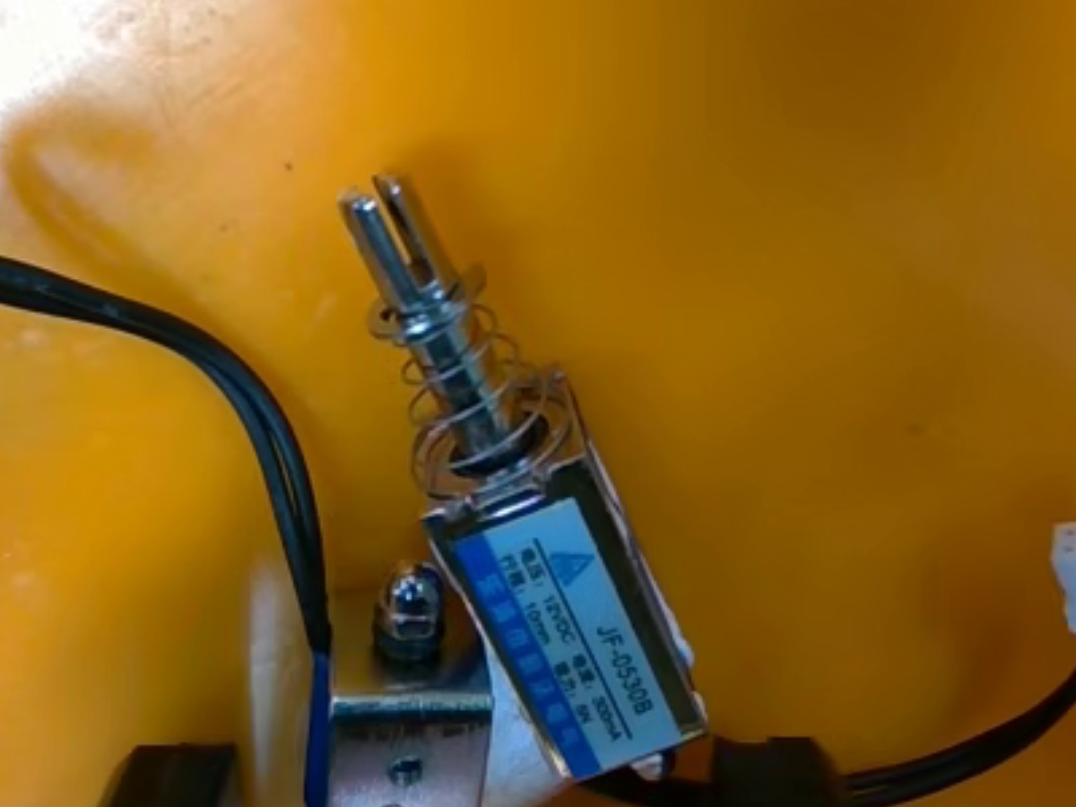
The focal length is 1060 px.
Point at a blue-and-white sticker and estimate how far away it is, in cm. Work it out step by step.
Position in the image: (547, 590)
Edge pixels: (511, 668), (626, 616)
Span in pixels = sqrt((626 - 511)**2 + (668 - 616)**2) = 126 px
Real span ~ 1.0 cm
Distance from the camera = focal length * real span / span in pixels = 1060 * 1.0 / 126 = 8.4 cm
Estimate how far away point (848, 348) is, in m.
0.092
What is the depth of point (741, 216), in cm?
8.8
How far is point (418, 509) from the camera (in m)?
0.095
